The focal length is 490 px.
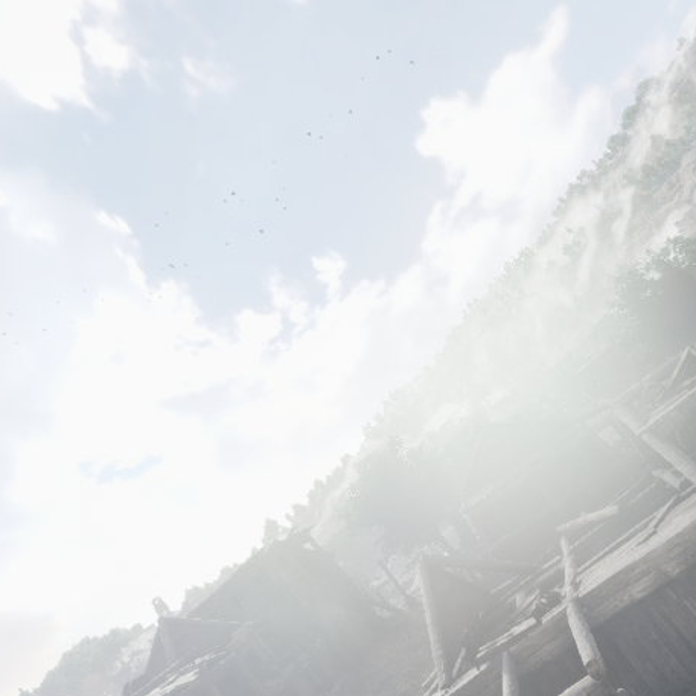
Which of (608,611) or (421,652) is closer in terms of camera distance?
(608,611)

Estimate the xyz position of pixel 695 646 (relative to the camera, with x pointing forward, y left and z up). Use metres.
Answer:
(10.50, -8.21, -7.09)

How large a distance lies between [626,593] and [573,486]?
60.9 feet

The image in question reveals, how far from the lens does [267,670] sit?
25224 millimetres

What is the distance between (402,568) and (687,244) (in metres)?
63.5

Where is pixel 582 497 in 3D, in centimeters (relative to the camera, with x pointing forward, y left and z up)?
(2871, -1455, -938)

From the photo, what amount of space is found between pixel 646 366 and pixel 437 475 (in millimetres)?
20237

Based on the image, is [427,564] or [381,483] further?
[381,483]

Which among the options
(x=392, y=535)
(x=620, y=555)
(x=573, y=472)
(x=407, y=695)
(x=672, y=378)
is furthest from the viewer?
(x=392, y=535)

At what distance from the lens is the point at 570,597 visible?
12.1 meters

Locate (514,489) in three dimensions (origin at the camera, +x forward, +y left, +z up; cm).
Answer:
(2808, -1000, -865)

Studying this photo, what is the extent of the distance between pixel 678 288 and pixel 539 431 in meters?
13.0

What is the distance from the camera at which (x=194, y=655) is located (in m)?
22.0

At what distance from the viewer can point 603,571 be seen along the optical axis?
12617 millimetres

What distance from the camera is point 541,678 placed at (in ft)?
38.5

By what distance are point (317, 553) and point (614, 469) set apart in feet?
83.5

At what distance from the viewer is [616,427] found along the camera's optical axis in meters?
33.1

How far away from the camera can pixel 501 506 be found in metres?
30.1

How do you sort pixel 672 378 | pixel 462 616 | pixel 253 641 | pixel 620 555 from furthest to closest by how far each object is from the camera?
pixel 253 641
pixel 462 616
pixel 672 378
pixel 620 555

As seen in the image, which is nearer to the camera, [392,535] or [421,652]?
[421,652]

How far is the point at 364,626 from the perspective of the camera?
33105 millimetres

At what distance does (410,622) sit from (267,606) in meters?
10.8

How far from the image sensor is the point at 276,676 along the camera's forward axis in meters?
24.1
